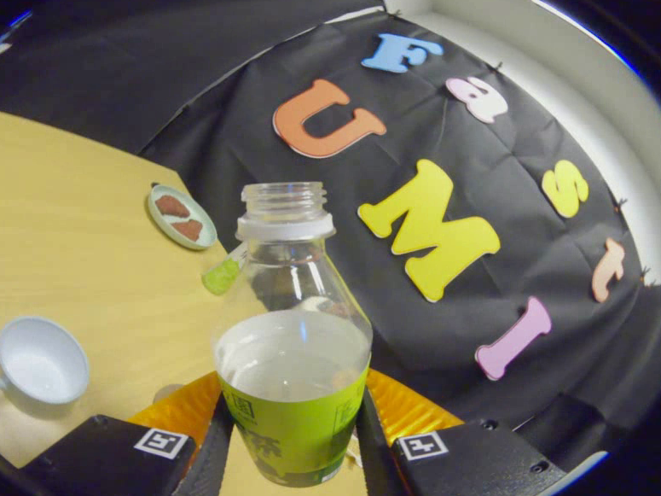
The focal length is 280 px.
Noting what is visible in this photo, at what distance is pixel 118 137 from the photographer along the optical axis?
700mm

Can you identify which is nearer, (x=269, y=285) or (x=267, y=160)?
(x=269, y=285)

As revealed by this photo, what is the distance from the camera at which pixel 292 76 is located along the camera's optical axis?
2.610 feet

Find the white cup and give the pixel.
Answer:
(41, 363)

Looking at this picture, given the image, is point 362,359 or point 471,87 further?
point 471,87

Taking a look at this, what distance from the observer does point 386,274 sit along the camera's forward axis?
28.04 inches

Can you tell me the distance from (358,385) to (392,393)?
1.11 inches

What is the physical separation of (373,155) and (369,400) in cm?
75.5

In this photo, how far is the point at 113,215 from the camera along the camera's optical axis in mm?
404

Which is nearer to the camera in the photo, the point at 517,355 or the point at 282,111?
the point at 517,355

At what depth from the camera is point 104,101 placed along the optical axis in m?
0.54

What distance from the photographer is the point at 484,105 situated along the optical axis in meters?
0.72

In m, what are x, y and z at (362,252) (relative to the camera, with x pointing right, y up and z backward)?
(0.086, -0.012, -0.725)

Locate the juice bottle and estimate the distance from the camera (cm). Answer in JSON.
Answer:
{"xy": [292, 348], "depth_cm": 9.0}

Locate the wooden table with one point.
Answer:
(27, 229)

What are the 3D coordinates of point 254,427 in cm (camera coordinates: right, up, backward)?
(-3.0, -8.9, -9.1)

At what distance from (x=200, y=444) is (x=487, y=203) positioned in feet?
2.77

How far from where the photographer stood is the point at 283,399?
8.4cm

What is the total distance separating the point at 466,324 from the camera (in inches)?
26.31

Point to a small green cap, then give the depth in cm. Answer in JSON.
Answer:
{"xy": [222, 276], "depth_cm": 51.3}

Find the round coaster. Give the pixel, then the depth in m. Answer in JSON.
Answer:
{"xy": [182, 216], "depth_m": 0.574}

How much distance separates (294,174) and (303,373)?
0.74m
